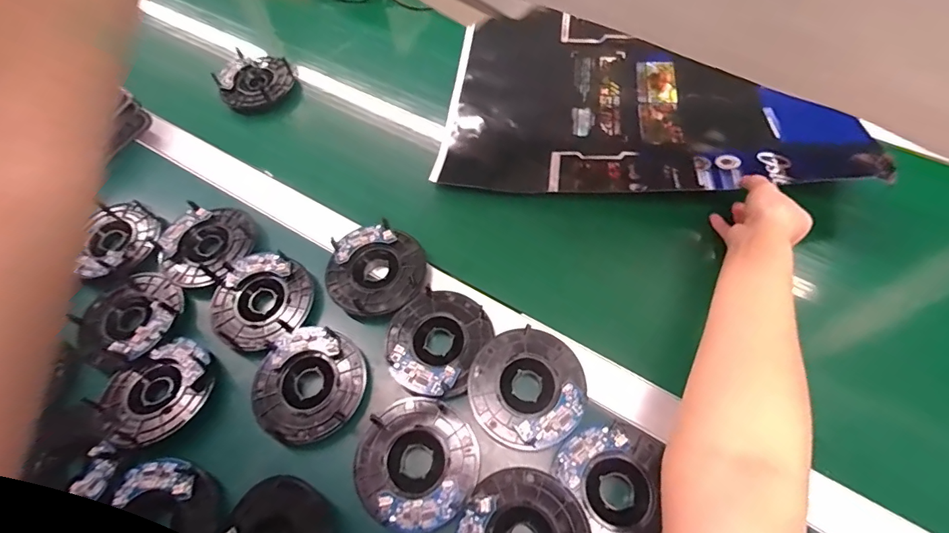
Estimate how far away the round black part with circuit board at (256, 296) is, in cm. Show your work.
Edges: (211, 300), (314, 300)
Physical size ≈ 10.4 cm
Size in pixels = 314 - 211 = 103 px
Focal length ≈ 450 px
Distance = focal length · physical size / size in pixels = 450 · 10.4 / 103 = 45.4 cm
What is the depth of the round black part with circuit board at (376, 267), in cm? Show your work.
Edges: (325, 271), (428, 271)
Physical size ≈ 10.5 cm
Size in pixels = 428 - 325 = 103 px
Distance = focal length · physical size / size in pixels = 450 · 10.5 / 103 = 45.9 cm
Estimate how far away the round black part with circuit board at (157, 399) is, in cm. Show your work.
Edges: (109, 425), (212, 361)
Physical size ≈ 11.2 cm
Size in pixels = √((212 - 109)² + (425 - 361)²) = 121 px
Distance = focal length · physical size / size in pixels = 450 · 11.2 / 121 = 41.7 cm
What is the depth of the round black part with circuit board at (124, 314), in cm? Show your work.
Edges: (82, 352), (181, 288)
Physical size ≈ 11.9 cm
Size in pixels = √((181 - 82)² + (352 - 288)²) = 118 px
Distance = focal length · physical size / size in pixels = 450 · 11.9 / 118 = 45.4 cm
